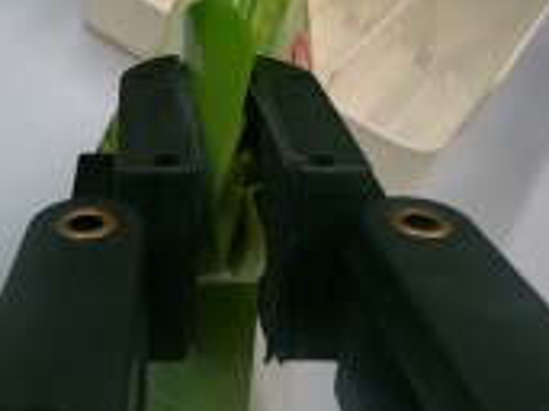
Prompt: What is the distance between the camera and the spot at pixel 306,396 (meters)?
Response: 0.295 meters.

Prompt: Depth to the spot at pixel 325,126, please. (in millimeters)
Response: 93 millimeters.

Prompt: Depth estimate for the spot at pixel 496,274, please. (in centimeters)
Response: 7.2 centimeters.

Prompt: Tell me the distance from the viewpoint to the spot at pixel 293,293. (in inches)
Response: 3.4 inches.

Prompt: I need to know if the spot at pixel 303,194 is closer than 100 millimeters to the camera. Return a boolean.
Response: True

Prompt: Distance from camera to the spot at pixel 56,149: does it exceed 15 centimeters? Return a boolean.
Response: True

